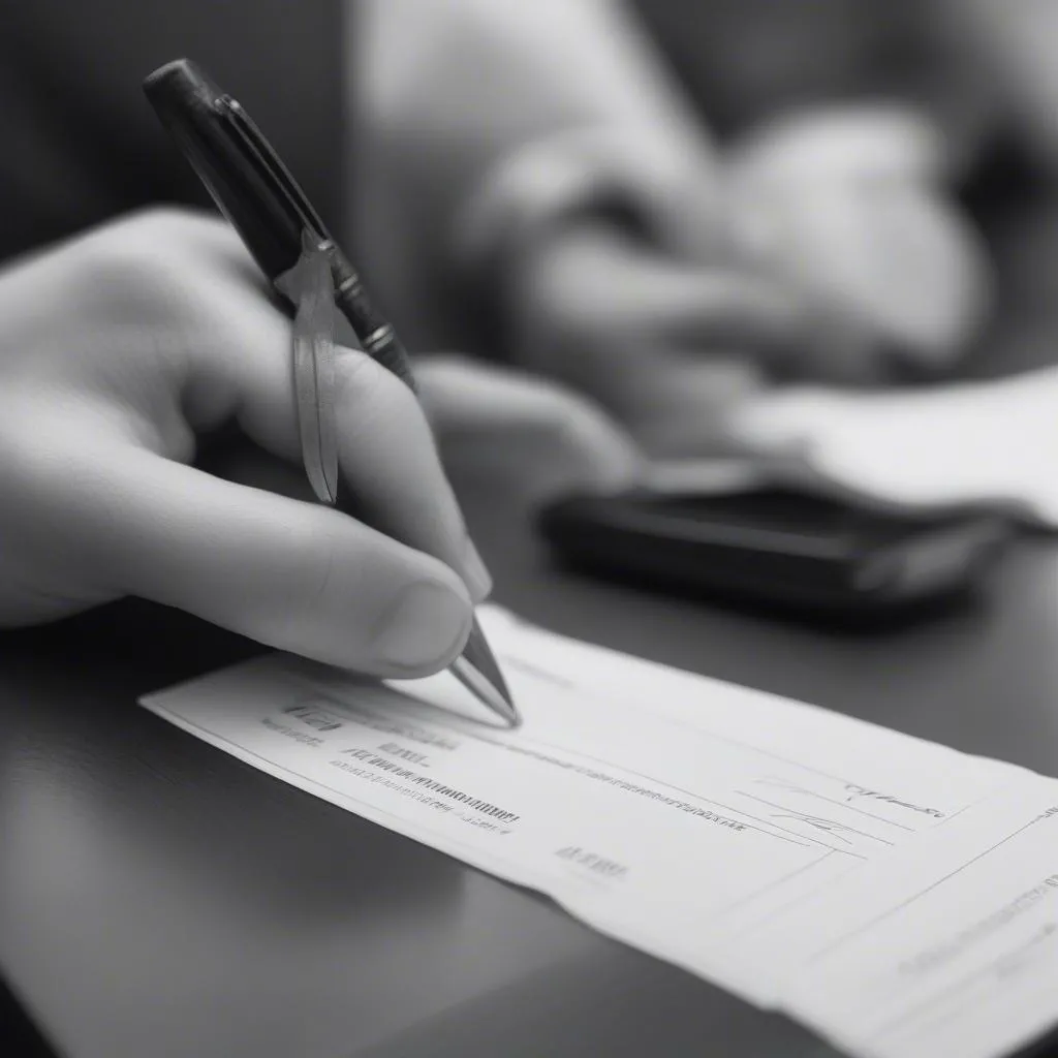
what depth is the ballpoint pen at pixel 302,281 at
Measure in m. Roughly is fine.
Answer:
0.35 m
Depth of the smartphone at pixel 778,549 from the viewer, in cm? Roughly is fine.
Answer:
42 cm
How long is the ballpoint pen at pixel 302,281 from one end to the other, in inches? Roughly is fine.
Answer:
5 in
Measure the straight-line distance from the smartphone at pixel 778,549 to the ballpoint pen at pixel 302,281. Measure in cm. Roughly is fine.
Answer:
13 cm
